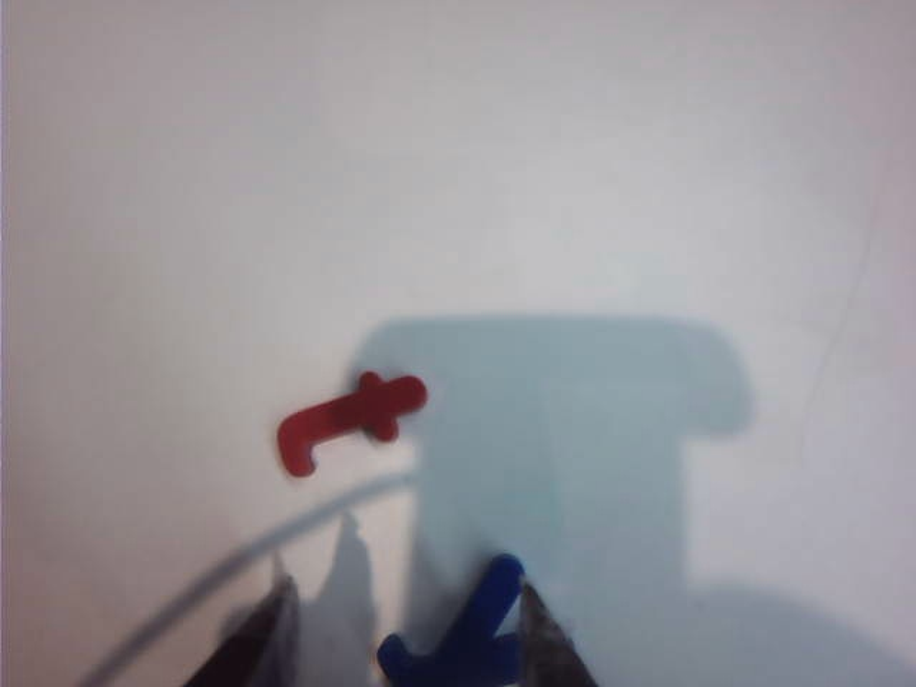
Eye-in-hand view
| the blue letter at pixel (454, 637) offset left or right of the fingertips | 0.6 cm to the right |
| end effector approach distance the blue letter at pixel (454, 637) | 1.5 cm |
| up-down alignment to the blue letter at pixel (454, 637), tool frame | 3.2 cm down |
